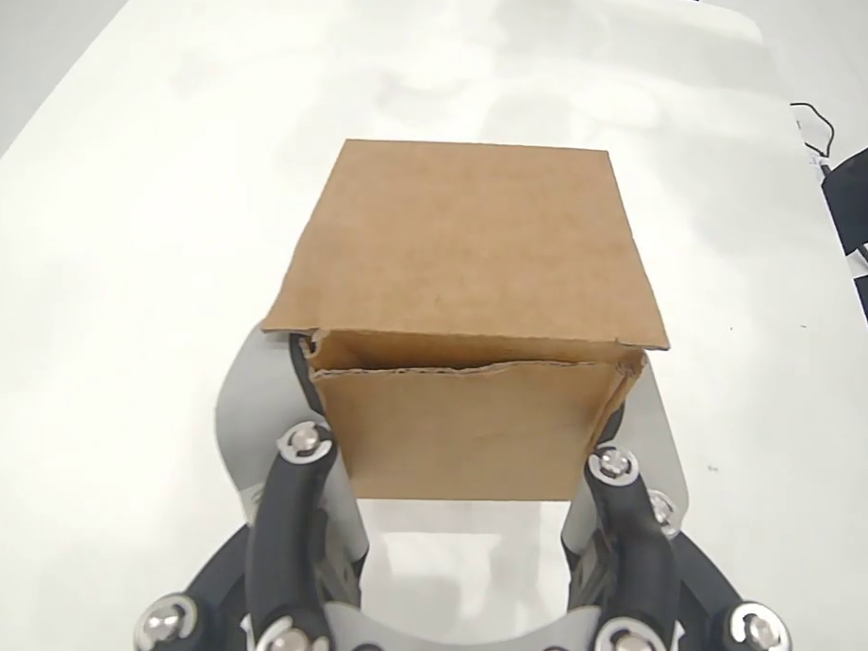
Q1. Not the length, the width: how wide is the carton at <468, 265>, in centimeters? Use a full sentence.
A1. The width across the carton at <468, 265> works out to 8.4 cm.

